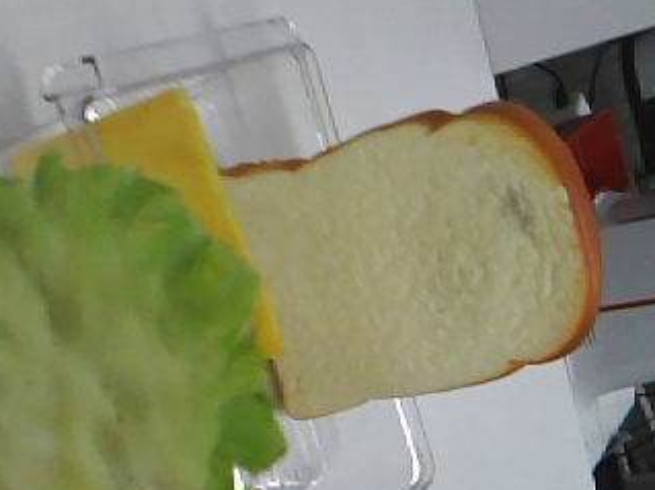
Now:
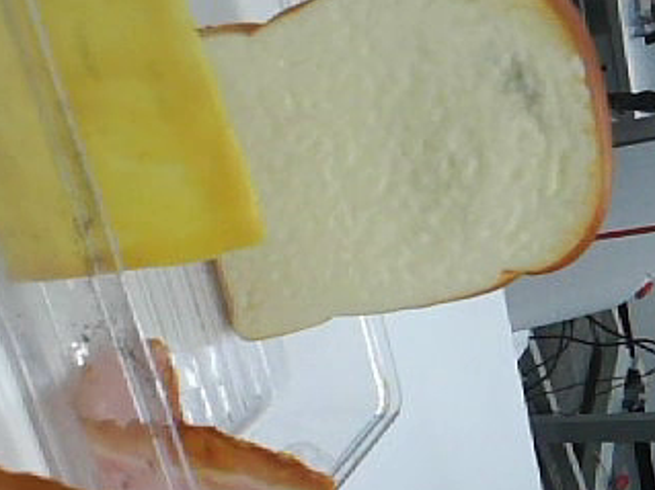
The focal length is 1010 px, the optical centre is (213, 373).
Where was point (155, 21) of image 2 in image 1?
[196, 192]
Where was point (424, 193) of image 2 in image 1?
[439, 298]
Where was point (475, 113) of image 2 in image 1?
[478, 233]
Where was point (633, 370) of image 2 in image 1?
out of view
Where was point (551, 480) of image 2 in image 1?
out of view
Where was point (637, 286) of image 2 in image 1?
out of view
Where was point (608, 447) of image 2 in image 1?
out of view
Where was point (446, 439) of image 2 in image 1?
out of view
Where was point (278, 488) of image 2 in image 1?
out of view
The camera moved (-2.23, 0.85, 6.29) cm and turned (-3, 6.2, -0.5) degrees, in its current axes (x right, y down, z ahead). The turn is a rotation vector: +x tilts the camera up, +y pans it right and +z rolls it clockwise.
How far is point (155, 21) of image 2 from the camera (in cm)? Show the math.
In image 1: (196, 192)
Lens distortion: small
With the camera's turn undone = (196, 192) rotated by (3, -6.2, 0.5) degrees = (87, 135)
Shift in y = 135 - 21 = 114 px
Pixels from centre = 135 - 373 = -238 px
Depth = (focal length × move down - pixels from centre × move ahead) / shift = (1010 × 0.85 - (-238) × 6.29) / 114 = (858.5 - (-1497.02)) / 114 = 2355.52 / 114 = 20.7 cm
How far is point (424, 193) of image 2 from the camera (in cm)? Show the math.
In image 1: (439, 298)
Lens distortion: small
With the camera's turn undone = (439, 298) rotated by (3, -6.2, 0.5) degrees = (328, 248)
Shift in x = 328 - 424 = -96 px
Pixels from centre = 328 - 213 = 115 px
Depth = (focal length × move right - pixels from centre × move ahead) / shift = (1010 × (-2.23) - 115 × 6.29) / (-96) = (-2252.3 - 723.35) / (-96) = -2975.65 / (-96) = 31.0 cm
